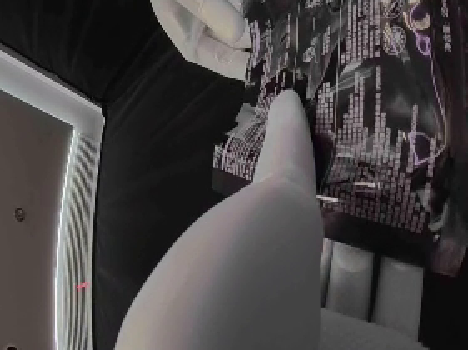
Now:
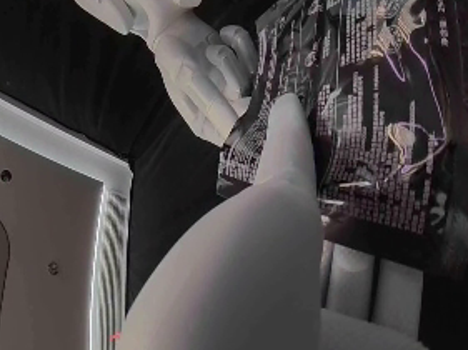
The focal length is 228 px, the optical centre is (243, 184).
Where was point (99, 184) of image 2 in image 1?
[69, 127]
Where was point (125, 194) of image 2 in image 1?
[96, 140]
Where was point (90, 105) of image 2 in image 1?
[65, 45]
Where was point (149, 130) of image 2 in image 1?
[124, 75]
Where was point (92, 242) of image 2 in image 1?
[60, 188]
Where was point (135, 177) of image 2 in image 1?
[108, 123]
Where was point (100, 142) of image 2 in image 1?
[73, 84]
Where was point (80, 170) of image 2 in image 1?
[50, 112]
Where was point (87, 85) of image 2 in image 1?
[63, 23]
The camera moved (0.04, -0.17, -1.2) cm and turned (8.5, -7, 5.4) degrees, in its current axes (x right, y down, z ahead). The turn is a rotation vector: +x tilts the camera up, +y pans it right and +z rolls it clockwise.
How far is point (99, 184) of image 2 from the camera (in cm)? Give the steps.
Match in image 1: (69, 127)
Lens distortion: too large to triangulate
Estimated depth ≈ 131.7 cm
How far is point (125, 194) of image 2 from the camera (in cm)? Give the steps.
Match in image 1: (96, 140)
Lens distortion: too large to triangulate
Estimated depth ≈ 144.4 cm
